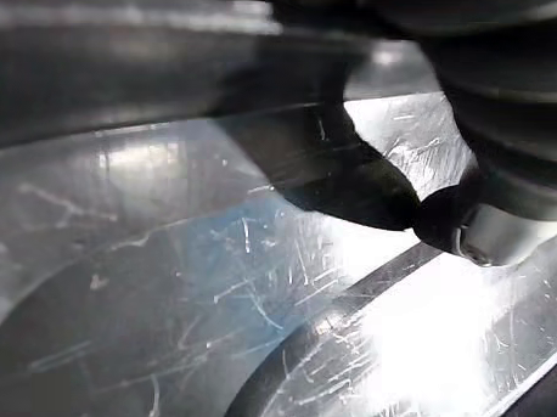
Operator: How long would a straight line from the surface at (484, 181) to the held plastic housing at (438, 356) be, in cm? A rough figure will do.
Robot: Estimated: 7 cm.
Operator: what is distance between the surface at (241, 88) and the surface at (257, 326)
Report lengths in cm. A rough figure will do.
Robot: They're about 5 cm apart.
Operator: Depth of the held plastic housing at (438, 356) from the viewer, in cm? A rough figure will do.
Robot: The camera is 11 cm from the held plastic housing at (438, 356).
Operator: Is the surface at (476, 365) further back in the scene than the surface at (241, 88)? Return a boolean.
Robot: true
Operator: Compute the norm of the vector from the surface at (476, 365) to the surface at (382, 31). Report lengths in cm. A rough figure will do.
Robot: About 12 cm, straight-line.
Operator: Tell me how far into the scene the surface at (382, 31) sits, measured from the camera. Report lengths in cm. A rough figure will do.
Robot: 7 cm.
